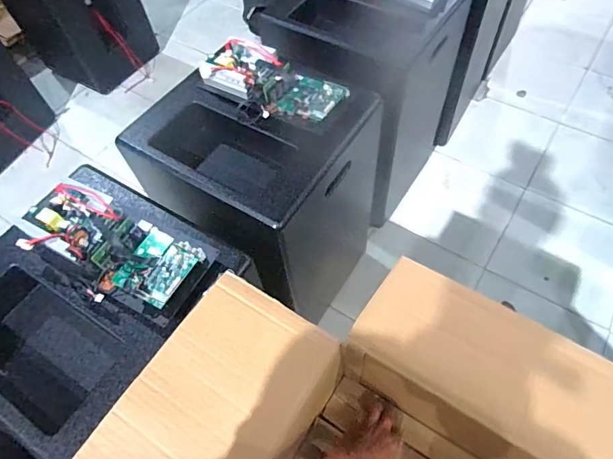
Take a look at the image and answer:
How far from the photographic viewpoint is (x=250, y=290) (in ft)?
1.96

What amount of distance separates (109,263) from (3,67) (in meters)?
1.49

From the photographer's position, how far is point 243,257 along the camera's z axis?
0.71 metres

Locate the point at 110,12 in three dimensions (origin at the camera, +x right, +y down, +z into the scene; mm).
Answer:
(-845, -937, 1795)

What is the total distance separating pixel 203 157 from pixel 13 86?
4.267 ft

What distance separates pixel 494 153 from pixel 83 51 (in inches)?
73.76

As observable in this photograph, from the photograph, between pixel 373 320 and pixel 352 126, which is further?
pixel 352 126

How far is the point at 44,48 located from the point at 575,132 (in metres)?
2.35

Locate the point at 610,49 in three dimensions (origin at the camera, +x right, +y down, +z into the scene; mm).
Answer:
(1389, -825, 1877)

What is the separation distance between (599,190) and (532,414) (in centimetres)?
131.9

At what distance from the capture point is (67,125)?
5.867ft

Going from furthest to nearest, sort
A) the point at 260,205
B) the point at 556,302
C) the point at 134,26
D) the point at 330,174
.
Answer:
the point at 134,26
the point at 556,302
the point at 330,174
the point at 260,205

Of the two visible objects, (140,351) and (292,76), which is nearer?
(140,351)

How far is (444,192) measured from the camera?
1.57 m

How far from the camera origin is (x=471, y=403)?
513 mm

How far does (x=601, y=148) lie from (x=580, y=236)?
43.6cm

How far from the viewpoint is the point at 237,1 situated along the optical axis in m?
2.17

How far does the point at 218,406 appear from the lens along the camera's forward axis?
0.51 meters

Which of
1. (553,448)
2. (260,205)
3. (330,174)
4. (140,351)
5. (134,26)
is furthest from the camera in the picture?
(134,26)

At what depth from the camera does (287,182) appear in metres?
0.77

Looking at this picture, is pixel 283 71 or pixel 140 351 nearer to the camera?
pixel 140 351

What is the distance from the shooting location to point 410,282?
0.61 metres

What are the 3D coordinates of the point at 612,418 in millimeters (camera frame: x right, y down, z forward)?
(371, 229, 500)
